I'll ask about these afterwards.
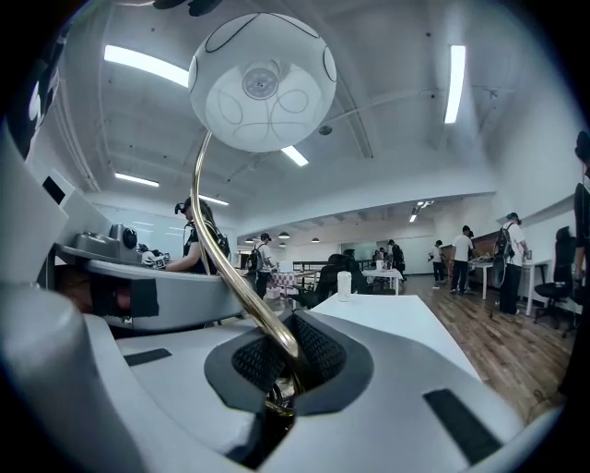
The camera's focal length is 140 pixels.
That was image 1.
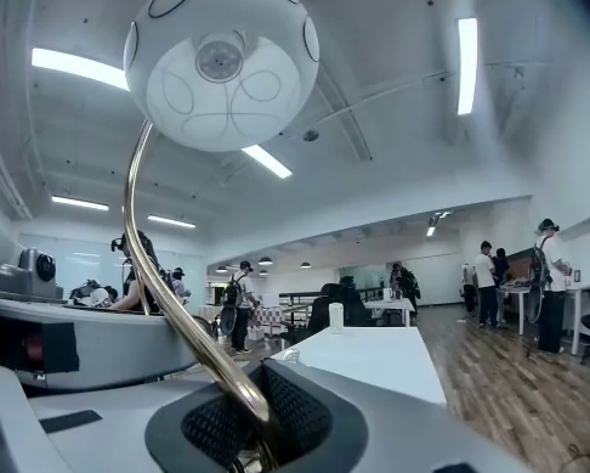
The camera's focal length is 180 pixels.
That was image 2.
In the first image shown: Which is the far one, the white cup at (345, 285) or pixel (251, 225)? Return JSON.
{"estimate": "pixel (251, 225)"}

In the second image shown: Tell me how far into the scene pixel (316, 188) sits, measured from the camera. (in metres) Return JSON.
{"estimate_m": 3.94}

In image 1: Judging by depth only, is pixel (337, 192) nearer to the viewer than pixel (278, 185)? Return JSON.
{"estimate": true}

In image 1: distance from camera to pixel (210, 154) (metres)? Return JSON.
{"estimate_m": 2.90}

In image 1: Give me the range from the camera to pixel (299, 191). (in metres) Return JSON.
{"estimate_m": 3.94}

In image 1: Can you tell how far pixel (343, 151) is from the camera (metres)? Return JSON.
{"estimate_m": 2.90}

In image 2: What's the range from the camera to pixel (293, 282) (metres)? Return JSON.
{"estimate_m": 5.47}

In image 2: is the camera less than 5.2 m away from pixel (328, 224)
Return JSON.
{"estimate": true}

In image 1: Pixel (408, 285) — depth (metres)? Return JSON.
{"estimate_m": 3.83}

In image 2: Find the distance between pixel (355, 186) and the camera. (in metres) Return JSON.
{"estimate_m": 3.51}

